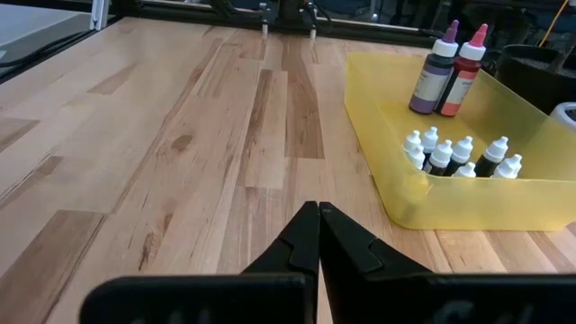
Would it be wrong to say the bottle seen at 438,63 is in the right half of the picture?
no

Which way should the wrist camera pan, left or right, to push the dark pot seen at 546,88 out of the image soonest?
left

